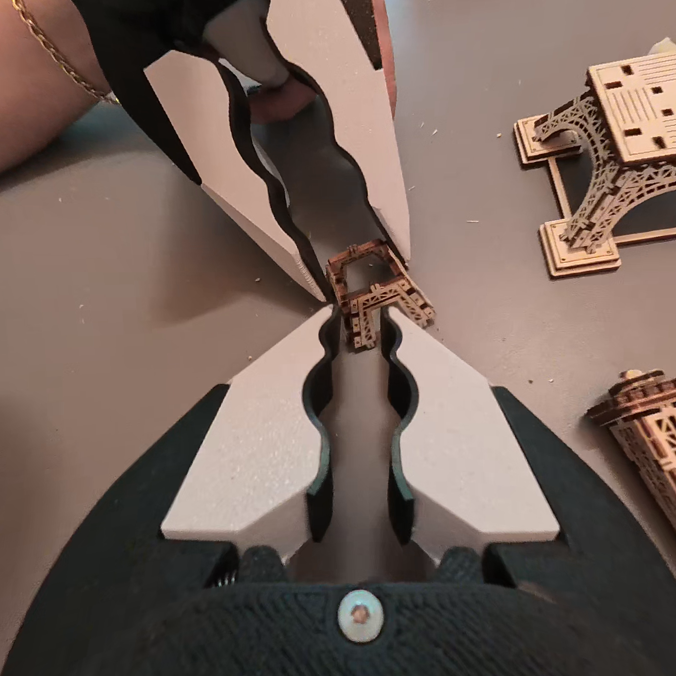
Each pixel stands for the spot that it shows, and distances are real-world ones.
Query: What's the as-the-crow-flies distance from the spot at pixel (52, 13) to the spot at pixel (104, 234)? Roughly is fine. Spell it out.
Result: Four inches.
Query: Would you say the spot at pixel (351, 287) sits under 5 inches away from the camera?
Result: No.
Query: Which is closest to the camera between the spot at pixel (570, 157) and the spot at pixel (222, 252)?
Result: The spot at pixel (570, 157).
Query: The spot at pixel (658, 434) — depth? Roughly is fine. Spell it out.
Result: Four inches.
